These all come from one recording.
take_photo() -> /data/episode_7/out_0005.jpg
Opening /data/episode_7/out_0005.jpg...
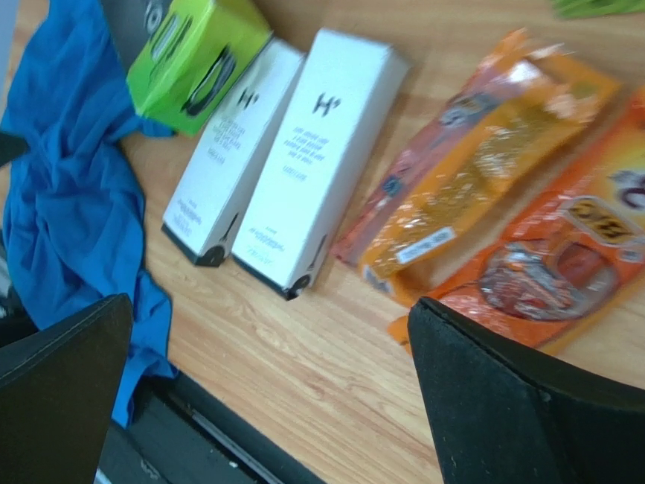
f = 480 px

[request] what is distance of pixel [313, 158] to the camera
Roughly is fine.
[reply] Approximately 31 cm.
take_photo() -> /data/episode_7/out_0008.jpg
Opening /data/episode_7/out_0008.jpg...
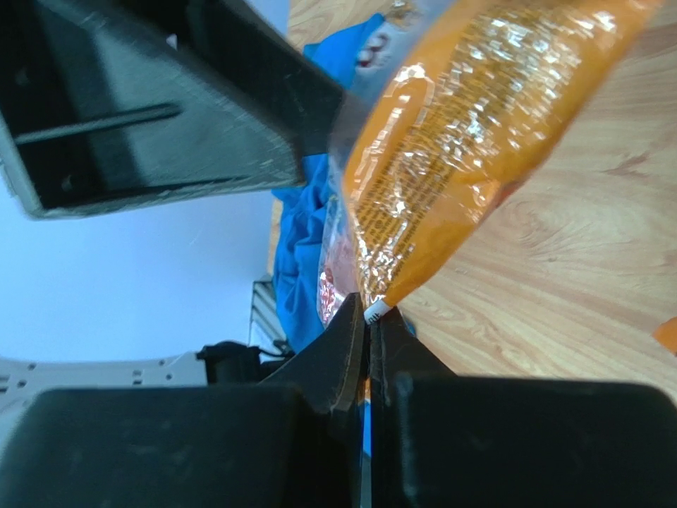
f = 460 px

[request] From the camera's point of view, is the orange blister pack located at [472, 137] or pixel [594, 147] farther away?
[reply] Pixel [594, 147] is the farther one.
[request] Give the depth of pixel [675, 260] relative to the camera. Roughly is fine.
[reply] That's 21 cm.
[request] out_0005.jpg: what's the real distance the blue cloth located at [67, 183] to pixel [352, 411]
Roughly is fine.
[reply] I'd say 36 cm.
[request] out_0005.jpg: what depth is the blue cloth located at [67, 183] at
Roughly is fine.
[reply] Maybe 47 cm.
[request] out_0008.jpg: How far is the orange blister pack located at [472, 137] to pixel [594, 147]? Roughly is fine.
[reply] About 19 cm, straight-line.
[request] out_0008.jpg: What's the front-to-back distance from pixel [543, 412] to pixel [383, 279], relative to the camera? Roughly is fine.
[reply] It's 8 cm deeper.
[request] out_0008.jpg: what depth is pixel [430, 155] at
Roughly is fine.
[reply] It's about 10 cm away.
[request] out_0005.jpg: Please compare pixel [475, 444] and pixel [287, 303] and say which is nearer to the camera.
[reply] It looks like pixel [475, 444] is nearer.
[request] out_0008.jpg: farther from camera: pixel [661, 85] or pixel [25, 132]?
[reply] The farther one is pixel [661, 85].
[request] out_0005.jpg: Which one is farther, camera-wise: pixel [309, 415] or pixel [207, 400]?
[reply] Pixel [207, 400] sits farther back.
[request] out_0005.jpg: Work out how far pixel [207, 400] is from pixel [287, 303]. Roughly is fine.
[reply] About 13 cm.
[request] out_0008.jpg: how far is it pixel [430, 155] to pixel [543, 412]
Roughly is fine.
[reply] roughly 8 cm
